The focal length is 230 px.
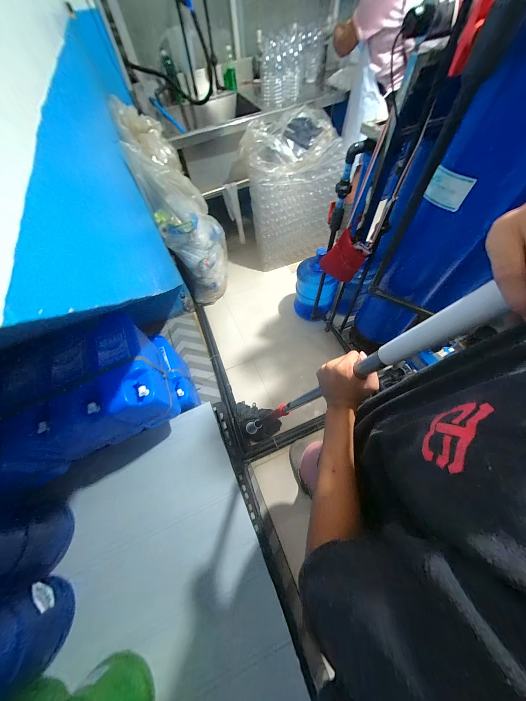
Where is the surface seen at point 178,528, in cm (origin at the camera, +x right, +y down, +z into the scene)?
(-33.6, 70.7, 90.6)

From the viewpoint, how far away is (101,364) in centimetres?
82.3

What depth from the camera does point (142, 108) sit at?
134.3 cm

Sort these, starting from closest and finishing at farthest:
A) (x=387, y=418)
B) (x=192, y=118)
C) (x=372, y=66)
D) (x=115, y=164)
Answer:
(x=387, y=418), (x=115, y=164), (x=372, y=66), (x=192, y=118)

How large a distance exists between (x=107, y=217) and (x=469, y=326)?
1484 mm

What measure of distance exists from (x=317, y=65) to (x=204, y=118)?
819mm

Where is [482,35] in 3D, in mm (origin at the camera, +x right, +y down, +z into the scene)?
(415, -597, 431)

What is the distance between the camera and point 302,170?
1.363 m

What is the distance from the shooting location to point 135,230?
121.8 cm

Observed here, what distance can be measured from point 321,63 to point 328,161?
0.751 metres

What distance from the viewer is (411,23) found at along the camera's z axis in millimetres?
514

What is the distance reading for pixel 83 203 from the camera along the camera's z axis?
1.067m

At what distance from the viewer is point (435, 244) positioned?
0.783 meters

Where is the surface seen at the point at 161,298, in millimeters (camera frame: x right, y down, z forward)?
(-668, -341, 1493)

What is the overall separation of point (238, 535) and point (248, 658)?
32.2cm

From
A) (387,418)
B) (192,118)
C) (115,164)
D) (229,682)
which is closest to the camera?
(387,418)

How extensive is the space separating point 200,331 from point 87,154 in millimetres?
1013

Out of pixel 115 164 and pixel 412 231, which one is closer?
pixel 412 231

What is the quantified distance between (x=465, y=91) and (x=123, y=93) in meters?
1.496

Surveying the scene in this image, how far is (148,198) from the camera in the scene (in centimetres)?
111.0

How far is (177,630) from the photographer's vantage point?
77.2cm

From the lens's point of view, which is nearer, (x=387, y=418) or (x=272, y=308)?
(x=387, y=418)

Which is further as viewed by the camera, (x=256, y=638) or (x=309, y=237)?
(x=309, y=237)
